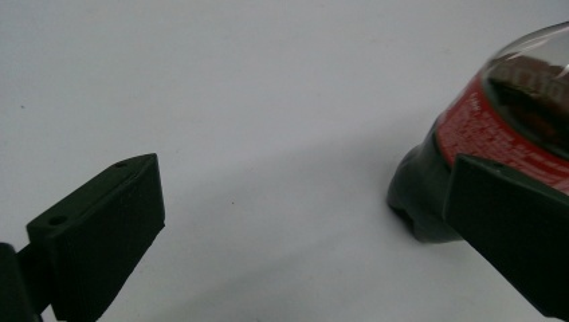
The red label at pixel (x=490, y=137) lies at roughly 0.126 m from the camera.
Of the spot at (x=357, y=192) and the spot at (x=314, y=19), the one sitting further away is the spot at (x=314, y=19).
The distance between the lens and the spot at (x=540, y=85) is 0.115 m.
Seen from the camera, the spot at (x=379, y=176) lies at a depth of 0.202 m.
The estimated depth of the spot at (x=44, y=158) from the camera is 0.174 m.
